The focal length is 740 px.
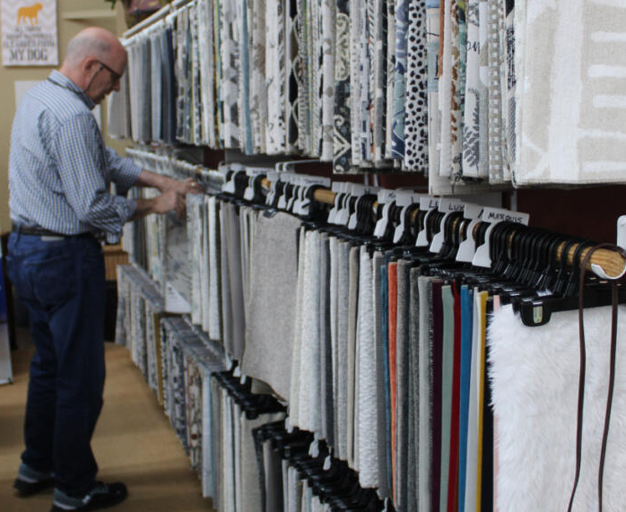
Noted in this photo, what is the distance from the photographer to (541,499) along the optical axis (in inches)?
42.5

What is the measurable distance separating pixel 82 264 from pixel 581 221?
207 centimetres

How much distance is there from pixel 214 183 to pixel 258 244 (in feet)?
3.01

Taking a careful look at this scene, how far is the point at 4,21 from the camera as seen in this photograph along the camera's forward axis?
6.39 metres

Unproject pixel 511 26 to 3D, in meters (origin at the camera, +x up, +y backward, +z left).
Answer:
(0.33, -1.05, -0.28)

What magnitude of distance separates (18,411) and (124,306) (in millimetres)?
1017

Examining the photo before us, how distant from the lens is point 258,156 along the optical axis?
10.1ft

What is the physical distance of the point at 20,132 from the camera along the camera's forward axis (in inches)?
116

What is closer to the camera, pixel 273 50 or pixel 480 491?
pixel 480 491

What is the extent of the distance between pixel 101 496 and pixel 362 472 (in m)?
1.95

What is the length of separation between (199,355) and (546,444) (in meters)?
2.27

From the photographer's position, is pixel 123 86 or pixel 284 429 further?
pixel 123 86

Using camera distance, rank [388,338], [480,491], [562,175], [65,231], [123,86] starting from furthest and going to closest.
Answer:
[123,86], [65,231], [388,338], [480,491], [562,175]

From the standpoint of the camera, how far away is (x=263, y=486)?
7.78 ft

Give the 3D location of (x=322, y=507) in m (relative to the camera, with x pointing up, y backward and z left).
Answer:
(-0.67, -1.96, -0.03)

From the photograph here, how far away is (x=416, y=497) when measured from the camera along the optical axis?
144 centimetres

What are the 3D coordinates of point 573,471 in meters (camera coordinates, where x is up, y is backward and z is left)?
(-0.33, -1.11, -0.39)

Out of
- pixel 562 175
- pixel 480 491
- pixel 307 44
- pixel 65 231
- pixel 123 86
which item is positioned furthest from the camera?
pixel 123 86

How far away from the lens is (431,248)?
4.75 feet

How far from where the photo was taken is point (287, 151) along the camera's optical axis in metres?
2.09

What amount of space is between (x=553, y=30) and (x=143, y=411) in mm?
3760

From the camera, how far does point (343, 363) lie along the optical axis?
1721 millimetres
